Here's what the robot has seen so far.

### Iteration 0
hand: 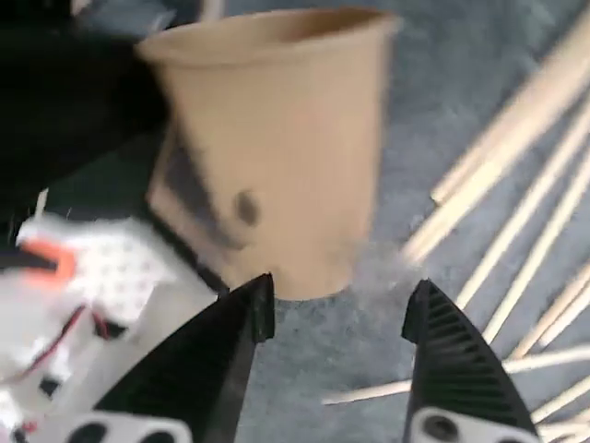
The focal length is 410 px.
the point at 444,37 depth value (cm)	17
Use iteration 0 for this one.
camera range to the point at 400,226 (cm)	20
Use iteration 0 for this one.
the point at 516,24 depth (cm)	16

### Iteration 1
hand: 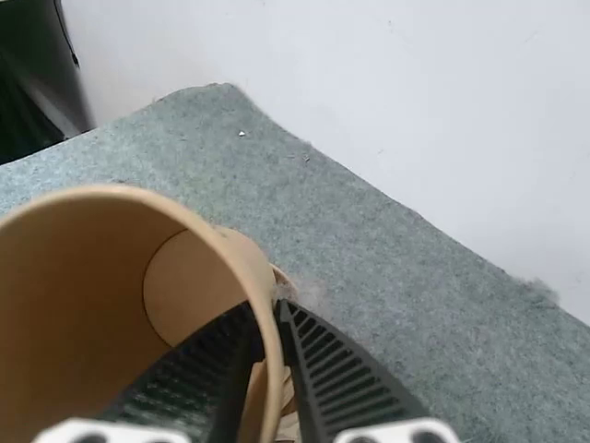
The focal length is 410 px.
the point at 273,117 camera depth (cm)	54
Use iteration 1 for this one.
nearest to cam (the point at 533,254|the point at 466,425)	point at 466,425
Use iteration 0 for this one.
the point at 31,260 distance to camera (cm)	19

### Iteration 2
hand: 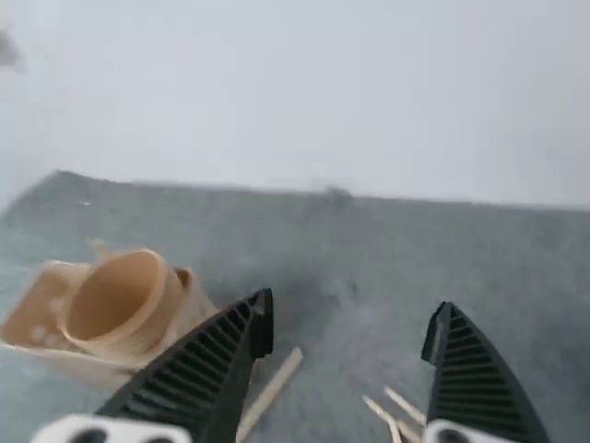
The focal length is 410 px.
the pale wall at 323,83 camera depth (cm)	45
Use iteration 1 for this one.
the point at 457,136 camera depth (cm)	38

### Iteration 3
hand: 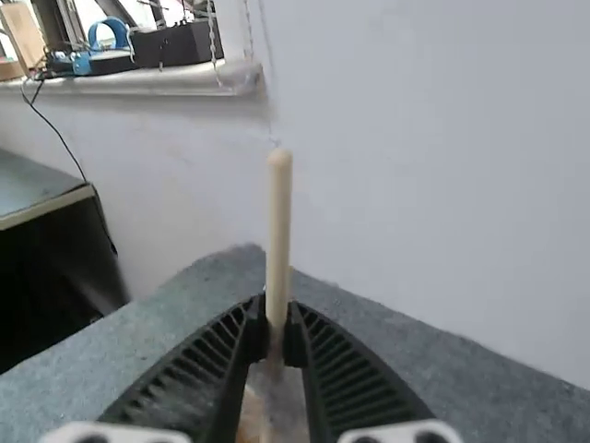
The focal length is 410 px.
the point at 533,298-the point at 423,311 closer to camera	point at 533,298

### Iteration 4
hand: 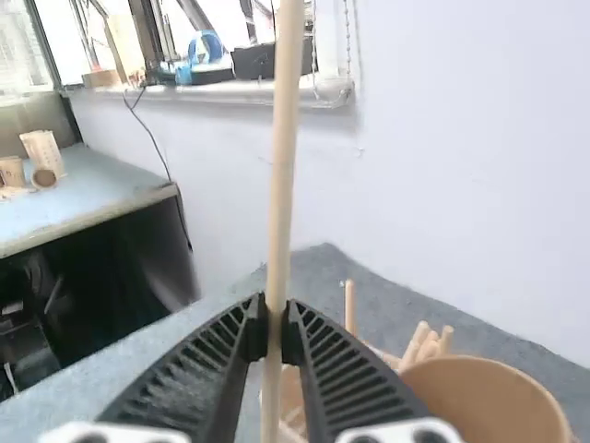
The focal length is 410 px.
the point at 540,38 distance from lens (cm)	35
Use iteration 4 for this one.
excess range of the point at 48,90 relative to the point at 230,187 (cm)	92
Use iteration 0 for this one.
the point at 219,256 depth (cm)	20
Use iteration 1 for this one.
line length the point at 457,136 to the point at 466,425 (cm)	24
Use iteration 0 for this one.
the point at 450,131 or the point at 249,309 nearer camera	point at 249,309
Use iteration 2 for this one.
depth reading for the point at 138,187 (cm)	64
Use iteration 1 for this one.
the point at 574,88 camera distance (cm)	30
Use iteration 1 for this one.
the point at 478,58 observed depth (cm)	33
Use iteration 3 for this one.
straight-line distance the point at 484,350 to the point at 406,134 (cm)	21
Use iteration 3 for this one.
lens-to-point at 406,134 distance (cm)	37
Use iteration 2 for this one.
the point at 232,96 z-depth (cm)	49
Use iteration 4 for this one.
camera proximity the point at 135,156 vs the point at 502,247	point at 502,247
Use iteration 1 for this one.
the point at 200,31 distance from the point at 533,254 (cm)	47
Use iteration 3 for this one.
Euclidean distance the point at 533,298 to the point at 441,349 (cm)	10
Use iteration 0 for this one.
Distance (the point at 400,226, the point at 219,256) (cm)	9
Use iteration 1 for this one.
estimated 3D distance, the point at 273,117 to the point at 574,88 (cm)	34
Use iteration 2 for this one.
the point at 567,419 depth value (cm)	33
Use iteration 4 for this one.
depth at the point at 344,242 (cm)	63
